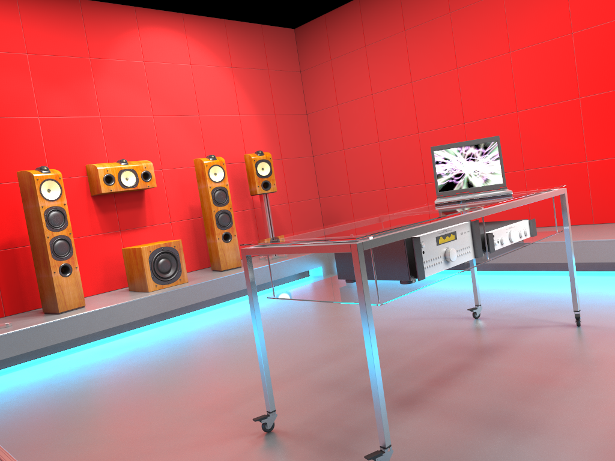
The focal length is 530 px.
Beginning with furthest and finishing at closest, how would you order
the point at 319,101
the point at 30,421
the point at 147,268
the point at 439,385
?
the point at 319,101 → the point at 147,268 → the point at 30,421 → the point at 439,385

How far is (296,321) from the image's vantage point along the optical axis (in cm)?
355

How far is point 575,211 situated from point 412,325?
2142 millimetres

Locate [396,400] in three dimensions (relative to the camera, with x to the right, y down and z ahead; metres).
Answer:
(0.34, 0.65, 2.04)

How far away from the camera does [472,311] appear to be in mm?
2955

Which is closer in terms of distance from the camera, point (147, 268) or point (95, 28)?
point (147, 268)

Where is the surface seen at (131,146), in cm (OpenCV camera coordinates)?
(-157, -75, 477)

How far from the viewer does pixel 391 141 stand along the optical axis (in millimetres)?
5493

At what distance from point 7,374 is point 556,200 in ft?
13.9

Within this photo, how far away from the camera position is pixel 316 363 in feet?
8.60

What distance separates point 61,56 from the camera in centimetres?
440

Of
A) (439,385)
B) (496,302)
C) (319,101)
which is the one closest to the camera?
(439,385)

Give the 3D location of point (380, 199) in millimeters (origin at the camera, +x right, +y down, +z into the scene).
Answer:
(783, -332, 5714)

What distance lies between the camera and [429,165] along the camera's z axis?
17.1 feet

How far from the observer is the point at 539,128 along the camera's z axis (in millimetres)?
4412

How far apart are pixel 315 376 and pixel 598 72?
328 centimetres

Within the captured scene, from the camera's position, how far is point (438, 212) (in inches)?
79.3

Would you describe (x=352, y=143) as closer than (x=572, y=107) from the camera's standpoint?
No

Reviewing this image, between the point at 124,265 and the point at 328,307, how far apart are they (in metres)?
1.77

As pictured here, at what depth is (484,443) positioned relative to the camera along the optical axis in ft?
5.34

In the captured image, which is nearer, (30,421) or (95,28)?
(30,421)

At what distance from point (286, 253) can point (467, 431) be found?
82 cm

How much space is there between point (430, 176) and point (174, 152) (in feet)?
8.15
